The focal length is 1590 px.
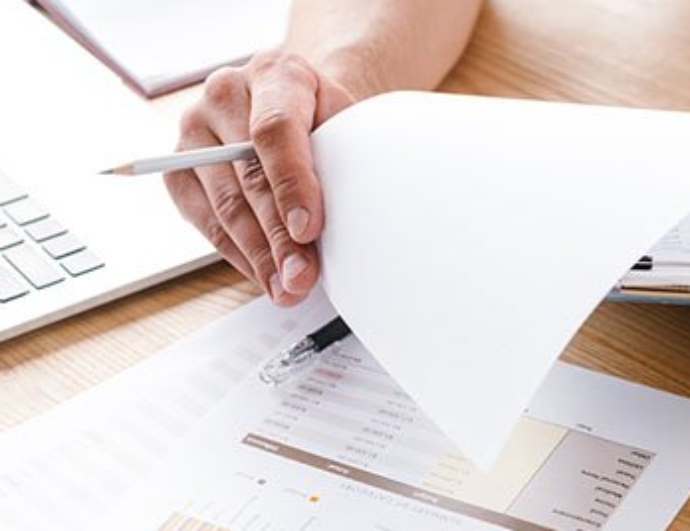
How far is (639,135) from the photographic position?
0.79m

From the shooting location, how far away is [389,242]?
81cm

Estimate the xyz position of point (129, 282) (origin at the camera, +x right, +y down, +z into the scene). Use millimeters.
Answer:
(-127, 10, 941)

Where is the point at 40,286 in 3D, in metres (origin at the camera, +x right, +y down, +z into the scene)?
(-0.18, 0.01, 0.94)

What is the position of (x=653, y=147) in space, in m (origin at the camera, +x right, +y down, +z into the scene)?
(0.15, -0.06, 0.77)

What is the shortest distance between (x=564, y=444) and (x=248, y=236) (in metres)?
0.22

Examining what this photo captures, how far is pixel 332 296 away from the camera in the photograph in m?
0.85

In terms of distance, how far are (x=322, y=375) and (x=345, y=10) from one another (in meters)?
0.34

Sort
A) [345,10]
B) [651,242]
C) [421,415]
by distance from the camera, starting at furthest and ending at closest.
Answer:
[345,10] > [421,415] > [651,242]

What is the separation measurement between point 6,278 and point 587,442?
0.36 metres

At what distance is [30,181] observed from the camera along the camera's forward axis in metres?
1.03

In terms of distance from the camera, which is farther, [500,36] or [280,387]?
[500,36]

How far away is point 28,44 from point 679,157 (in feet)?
2.03

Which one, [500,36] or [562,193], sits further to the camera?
[500,36]

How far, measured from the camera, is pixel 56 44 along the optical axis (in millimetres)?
1210

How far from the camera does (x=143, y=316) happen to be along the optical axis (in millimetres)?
934

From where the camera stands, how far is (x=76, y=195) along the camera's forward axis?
1020 mm

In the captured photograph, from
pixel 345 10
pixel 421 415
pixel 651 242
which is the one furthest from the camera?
pixel 345 10

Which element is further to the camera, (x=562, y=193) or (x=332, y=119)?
(x=332, y=119)

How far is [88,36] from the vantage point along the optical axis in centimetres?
121

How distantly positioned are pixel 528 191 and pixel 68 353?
0.96 feet

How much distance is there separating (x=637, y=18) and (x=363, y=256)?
0.48m

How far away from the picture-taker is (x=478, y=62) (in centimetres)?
118
